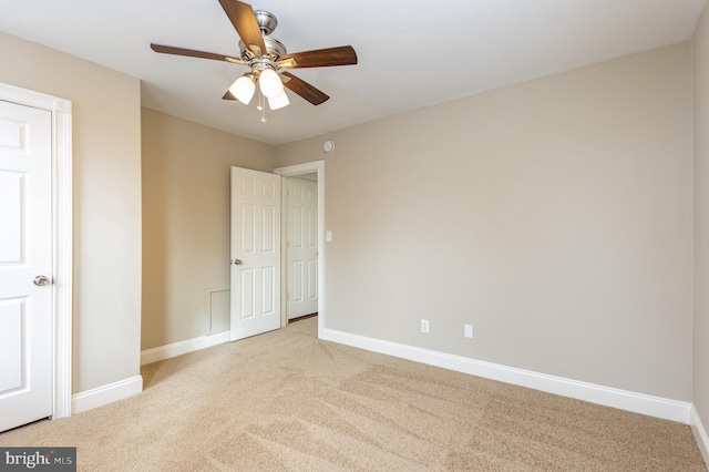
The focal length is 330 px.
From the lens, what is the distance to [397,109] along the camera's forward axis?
3.30m

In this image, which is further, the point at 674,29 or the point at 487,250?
the point at 487,250

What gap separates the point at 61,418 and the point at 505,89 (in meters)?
4.10

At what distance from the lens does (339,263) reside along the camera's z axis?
3.88 m

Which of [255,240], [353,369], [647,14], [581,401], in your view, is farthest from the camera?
[255,240]

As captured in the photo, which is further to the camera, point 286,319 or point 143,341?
point 286,319

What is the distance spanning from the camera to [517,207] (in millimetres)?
2744

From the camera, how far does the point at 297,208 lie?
5.00 meters

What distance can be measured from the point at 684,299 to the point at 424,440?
1.90 metres

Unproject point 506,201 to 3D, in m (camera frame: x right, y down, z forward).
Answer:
(1.28, -0.29, 2.80)

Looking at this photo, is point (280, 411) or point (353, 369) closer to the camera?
point (280, 411)

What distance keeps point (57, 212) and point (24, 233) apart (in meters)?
0.21

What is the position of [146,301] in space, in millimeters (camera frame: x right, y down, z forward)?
(-2031, 644, 3250)

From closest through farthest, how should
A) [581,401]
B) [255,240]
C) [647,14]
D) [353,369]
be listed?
1. [647,14]
2. [581,401]
3. [353,369]
4. [255,240]

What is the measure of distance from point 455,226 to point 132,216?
107 inches

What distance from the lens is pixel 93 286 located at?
2406 mm

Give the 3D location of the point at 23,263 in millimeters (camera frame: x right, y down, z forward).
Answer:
(-2116, 174, 2127)

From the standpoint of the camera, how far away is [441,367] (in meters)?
3.11

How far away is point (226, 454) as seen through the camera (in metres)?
1.84

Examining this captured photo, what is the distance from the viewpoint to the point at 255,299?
4.10 metres

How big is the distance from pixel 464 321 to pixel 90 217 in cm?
310

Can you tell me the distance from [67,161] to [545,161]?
11.4ft

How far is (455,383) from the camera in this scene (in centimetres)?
275
